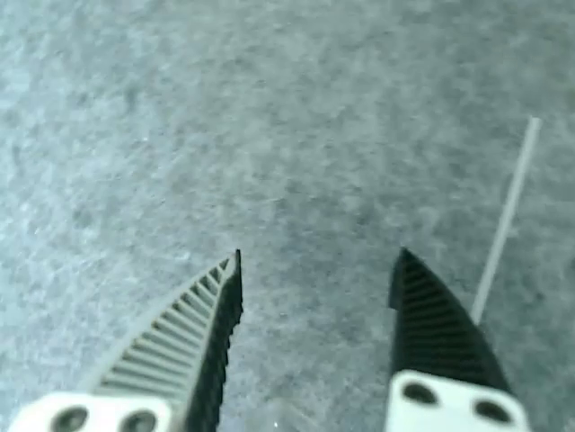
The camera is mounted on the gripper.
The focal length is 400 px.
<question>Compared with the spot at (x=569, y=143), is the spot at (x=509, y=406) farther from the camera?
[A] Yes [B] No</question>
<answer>[B] No</answer>
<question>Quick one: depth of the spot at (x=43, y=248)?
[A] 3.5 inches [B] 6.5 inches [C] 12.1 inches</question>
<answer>[B] 6.5 inches</answer>
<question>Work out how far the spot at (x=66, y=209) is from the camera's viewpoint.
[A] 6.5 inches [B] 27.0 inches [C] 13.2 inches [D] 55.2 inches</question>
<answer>[A] 6.5 inches</answer>
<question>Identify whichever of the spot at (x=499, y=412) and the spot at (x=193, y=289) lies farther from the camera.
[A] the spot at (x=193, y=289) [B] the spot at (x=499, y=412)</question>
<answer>[A] the spot at (x=193, y=289)</answer>
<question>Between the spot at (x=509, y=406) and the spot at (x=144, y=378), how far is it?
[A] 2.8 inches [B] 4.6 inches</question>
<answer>[A] 2.8 inches</answer>
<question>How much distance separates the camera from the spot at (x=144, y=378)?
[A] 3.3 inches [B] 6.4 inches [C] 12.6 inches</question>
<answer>[A] 3.3 inches</answer>
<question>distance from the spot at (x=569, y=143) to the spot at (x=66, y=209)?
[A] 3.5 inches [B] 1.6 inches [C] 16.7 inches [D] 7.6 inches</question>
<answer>[D] 7.6 inches</answer>
